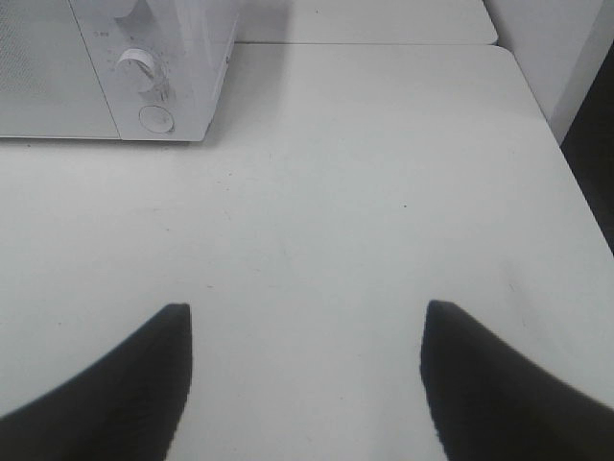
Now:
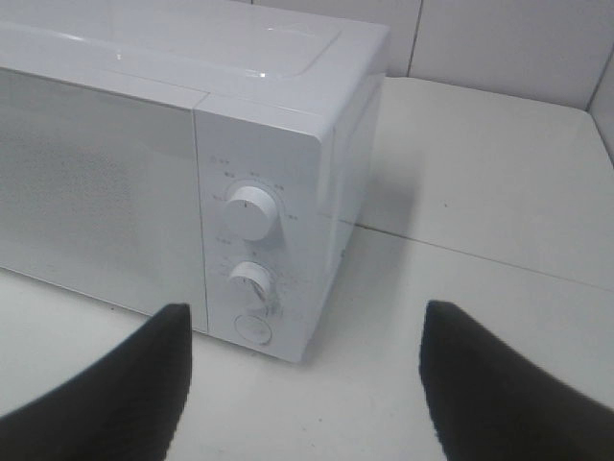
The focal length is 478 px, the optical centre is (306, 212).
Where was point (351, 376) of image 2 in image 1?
[252, 145]
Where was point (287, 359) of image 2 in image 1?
[194, 141]
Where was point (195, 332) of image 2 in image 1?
[109, 142]
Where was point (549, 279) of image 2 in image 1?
[407, 49]
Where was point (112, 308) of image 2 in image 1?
[29, 144]
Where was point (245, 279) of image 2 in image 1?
[130, 61]
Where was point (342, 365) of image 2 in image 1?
[242, 140]
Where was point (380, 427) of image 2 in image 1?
[279, 170]
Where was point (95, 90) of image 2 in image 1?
out of view
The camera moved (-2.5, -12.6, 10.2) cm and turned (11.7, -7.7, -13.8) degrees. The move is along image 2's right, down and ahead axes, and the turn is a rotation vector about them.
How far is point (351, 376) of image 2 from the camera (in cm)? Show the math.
Same point in image 1: (252, 145)
Lens distortion: small
Corrected for the turn = (252, 145) rotated by (-11.7, 7.7, 13.8) degrees = (322, 239)
Shift in y = 239 - 376 = -137 px
Pixels from centre = 239 - 212 = 27 px
Depth = (focal length * move down - pixels from centre * move ahead) / shift = (478 * (-12.6) - 27 * 10.2) / (-137) = (-6022.8 - 275.4) / (-137) = -6298.2 / (-137) = 46.0 cm
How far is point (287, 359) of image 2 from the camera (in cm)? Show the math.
Same point in image 1: (194, 141)
Lens distortion: small
Corrected for the turn = (194, 141) rotated by (-11.7, 7.7, 13.8) degrees = (269, 223)
Shift in y = 223 - 359 = -136 px
Pixels from centre = 223 - 212 = 11 px
Depth = (focal length * move down - pixels from centre * move ahead) / shift = (478 * (-12.6) - 11 * 10.2) / (-136) = (-6022.8 - 112.2) / (-136) = -6135 / (-136) = 45.1 cm
